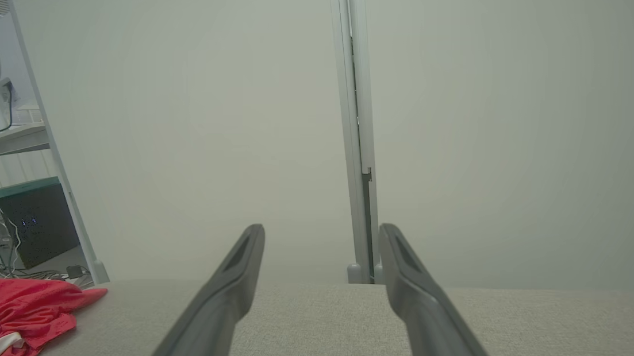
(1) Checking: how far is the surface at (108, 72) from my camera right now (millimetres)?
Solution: 815 mm
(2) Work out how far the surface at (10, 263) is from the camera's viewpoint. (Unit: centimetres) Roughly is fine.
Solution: 147 cm
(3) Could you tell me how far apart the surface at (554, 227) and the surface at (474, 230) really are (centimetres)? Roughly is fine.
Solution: 16 cm
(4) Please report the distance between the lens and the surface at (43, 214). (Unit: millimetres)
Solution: 1724 mm
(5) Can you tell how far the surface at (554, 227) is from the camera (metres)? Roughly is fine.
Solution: 0.59 m
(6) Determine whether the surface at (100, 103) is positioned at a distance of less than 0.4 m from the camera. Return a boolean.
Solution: false
